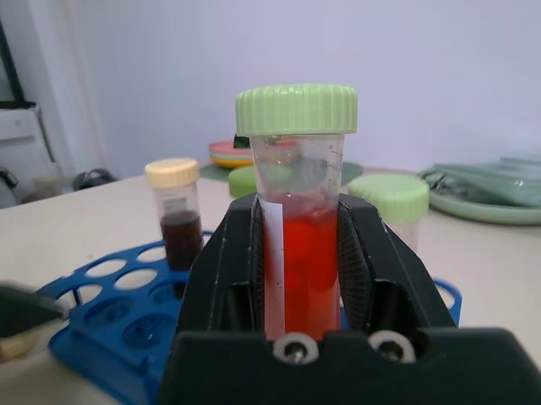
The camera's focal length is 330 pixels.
What is the depth value of the green cap near (286, 109)?
Close to 76 mm.

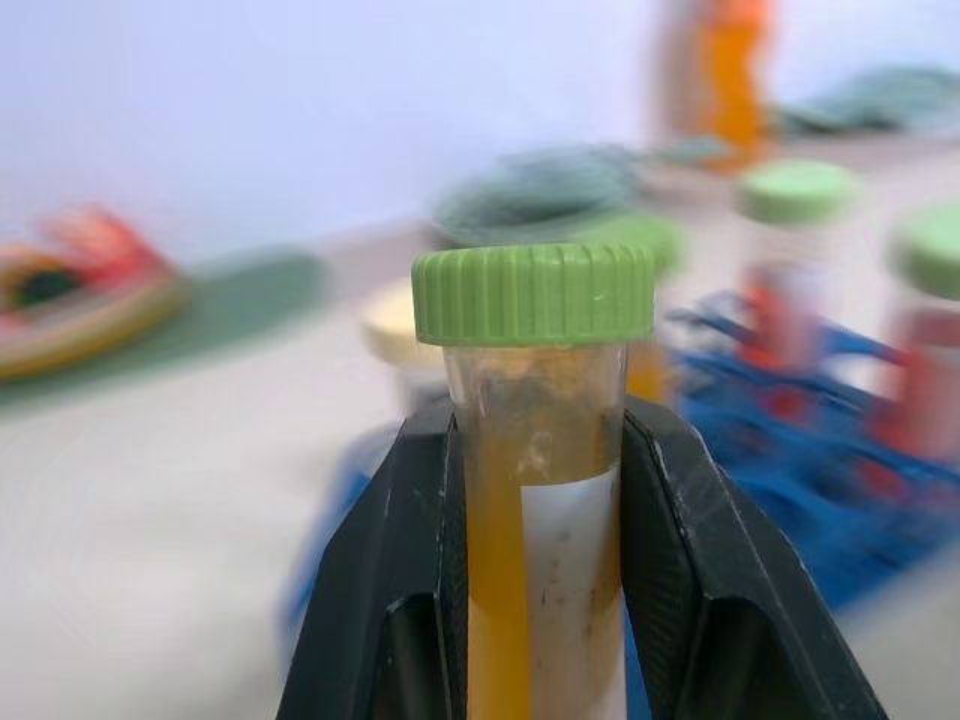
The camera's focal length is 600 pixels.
What is the depth value of the green cap near (572, 293)?
Close to 72 mm.

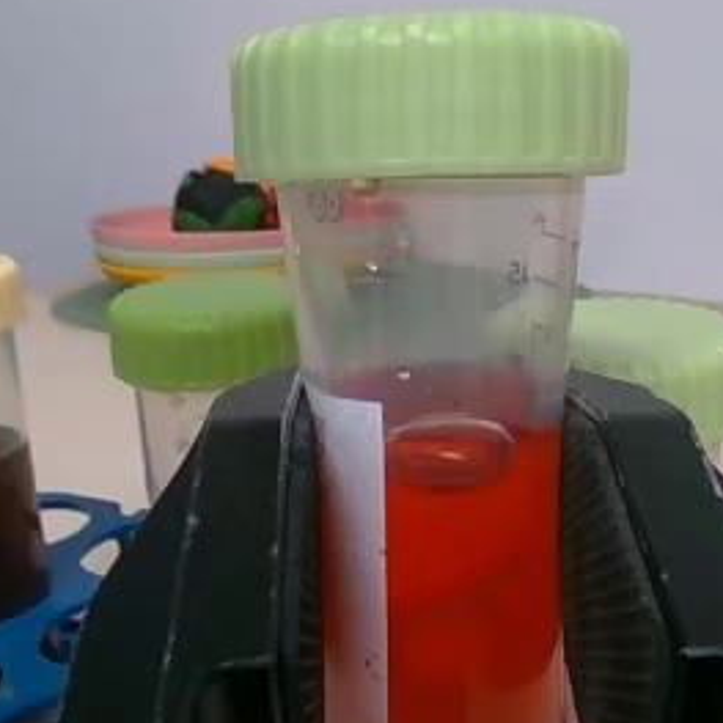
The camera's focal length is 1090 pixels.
What is the depth value of the green cap near (394, 94)?
Close to 76 mm.

